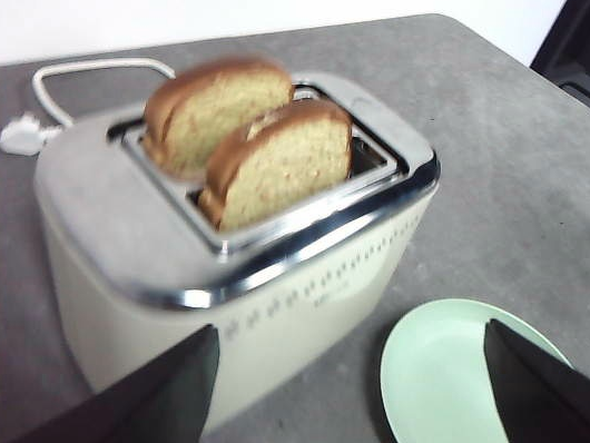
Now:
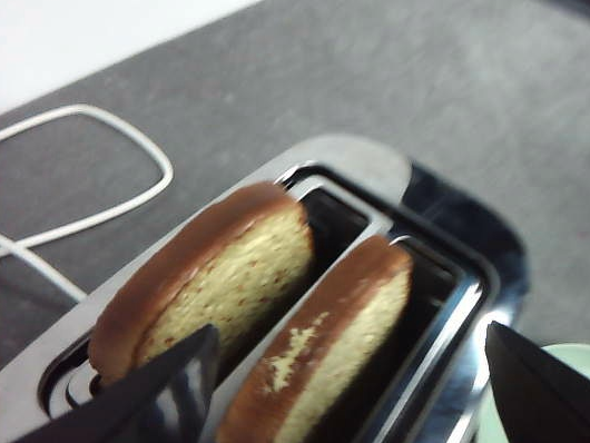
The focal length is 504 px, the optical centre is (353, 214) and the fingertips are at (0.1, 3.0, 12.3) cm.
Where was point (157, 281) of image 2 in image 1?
[194, 75]
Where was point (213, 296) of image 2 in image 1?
[224, 108]
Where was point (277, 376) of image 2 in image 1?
[250, 134]
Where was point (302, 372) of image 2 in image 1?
[264, 134]
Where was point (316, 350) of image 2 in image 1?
[276, 126]
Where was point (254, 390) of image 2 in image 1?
[235, 137]
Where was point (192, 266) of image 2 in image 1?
[216, 72]
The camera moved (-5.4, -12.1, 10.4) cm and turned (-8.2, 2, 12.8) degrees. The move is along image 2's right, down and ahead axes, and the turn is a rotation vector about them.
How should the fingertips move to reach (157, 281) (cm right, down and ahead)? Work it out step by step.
In image 1: (194, 75)
Lens distortion: small
With the camera's turn undone = (194, 75) rotated by (8.2, -2, -12.8) degrees = (130, 36)
Parallax in y = 36 − 281 = -245 px
Pixels from centre = 36 − 214 = -178 px
Depth = (focal length × move down − pixels from centre × move ahead) ÷ parallax = (504 × (-12.1) − (-178) × 10.4) ÷ (-245) = (-6098.4 − (-1851.2)) ÷ (-245) = -4247.2 ÷ (-245) = 17.3 cm
Right of the camera = (x − centre x) × depth ÷ focal length = (157 − 353) × 17.3 ÷ 504 = -6.7 cm
Down from the camera = (y − centre y) × depth ÷ focal length = (281 − 214) × 17.3 ÷ 504 = 2.3 cm
From the fingertips = (right, down, depth) − fingertips = (-6.7, 2.3, 17.3) − (0.1, 3.0, 12.3) = (-6.8, -0.7, 5.0) cm
Between the fingers? no
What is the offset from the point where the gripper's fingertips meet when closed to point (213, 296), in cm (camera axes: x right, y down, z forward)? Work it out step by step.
In image 1: (224, 108)
Lens distortion: small
With the camera's turn undone = (224, 108) rotated by (8.2, -2, -12.8) degrees = (170, 64)
Parallax in y = 64 − 296 = -232 px
Pixels from centre = 64 − 214 = -150 px
Depth = (focal length × move down − pixels from centre × move ahead) ÷ parallax = (504 × (-12.1) − (-150) × 10.4) ÷ (-232) = (-6098.4 − (-1560)) ÷ (-232) = -4538.4 ÷ (-232) = 19.6 cm
Right of the camera = (x − centre x) × depth ÷ focal length = (213 − 353) × 19.6 ÷ 504 = -5.4 cm
Down from the camera = (y − centre y) × depth ÷ focal length = (296 − 214) × 19.6 ÷ 504 = 3.2 cm
From the fingertips = (right, down, depth) − fingertips = (-5.4, 3.2, 19.6) − (0.1, 3.0, 12.3) = (-5.5, 0.2, 7.3) cm
Between the fingers? no
